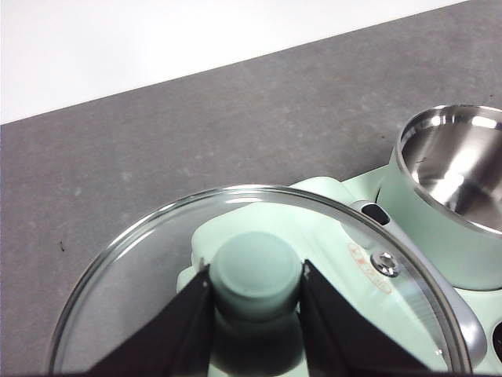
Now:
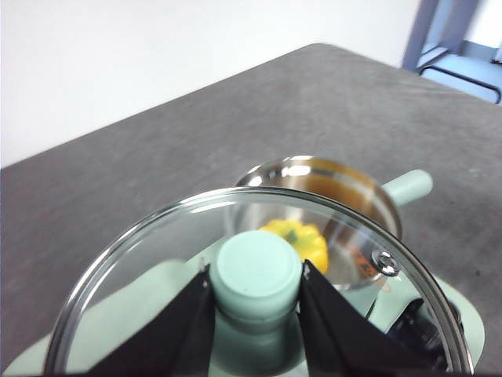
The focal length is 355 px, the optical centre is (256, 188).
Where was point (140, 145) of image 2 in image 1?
[295, 76]
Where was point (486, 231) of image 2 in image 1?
out of view
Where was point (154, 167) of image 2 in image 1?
[306, 99]
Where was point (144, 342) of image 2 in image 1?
on the gripper
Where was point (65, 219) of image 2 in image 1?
[228, 130]
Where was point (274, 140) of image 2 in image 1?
[433, 92]
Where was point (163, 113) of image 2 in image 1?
[320, 49]
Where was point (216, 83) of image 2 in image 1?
[377, 25]
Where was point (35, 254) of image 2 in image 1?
[203, 153]
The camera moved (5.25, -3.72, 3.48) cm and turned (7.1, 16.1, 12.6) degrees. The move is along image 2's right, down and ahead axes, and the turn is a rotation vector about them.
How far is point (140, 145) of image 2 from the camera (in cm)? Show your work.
In image 1: (295, 76)
Lens distortion: small
Without the rotation = (295, 76) rotated by (-7.1, -16.1, -12.6) degrees = (175, 126)
Parallax in x = 175 − 140 = 35 px
Pixels from centre = 175 − 256 = -81 px
Depth = (focal length × move right − pixels from centre × move ahead) ÷ parallax = (355 × 5.25 − (-81) × 3.48) ÷ 35 = (1863.75 − (-281.88)) ÷ 35 = 2145.63 ÷ 35 = 61.3 cm
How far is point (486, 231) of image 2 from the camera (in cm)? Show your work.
In image 1: out of view, so can't triangulate
Depth by eye ≈ 49.9 cm
